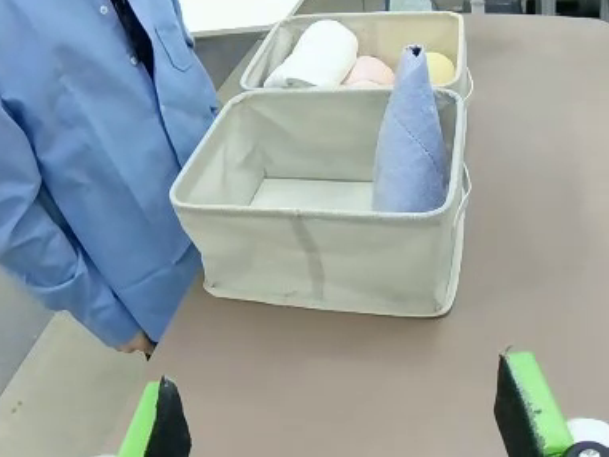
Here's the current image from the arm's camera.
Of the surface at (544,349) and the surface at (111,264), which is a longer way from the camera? The surface at (111,264)
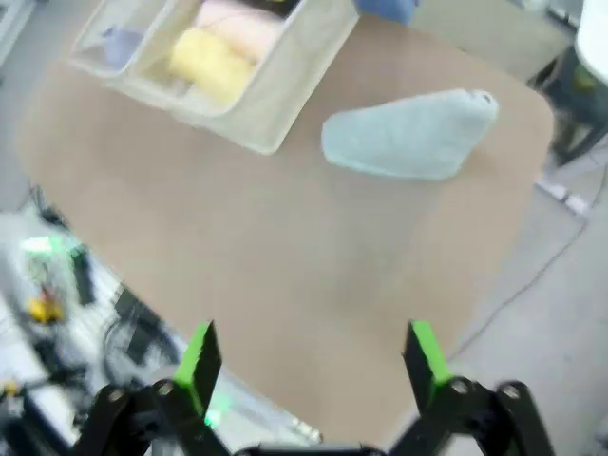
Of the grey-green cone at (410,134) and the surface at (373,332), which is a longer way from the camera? The surface at (373,332)
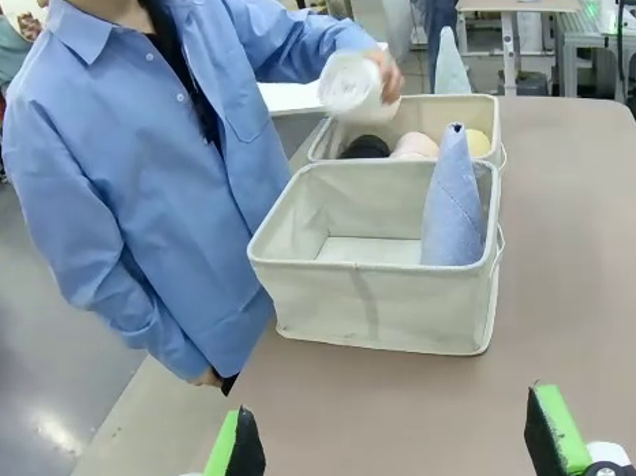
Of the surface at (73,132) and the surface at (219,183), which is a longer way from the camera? The surface at (219,183)
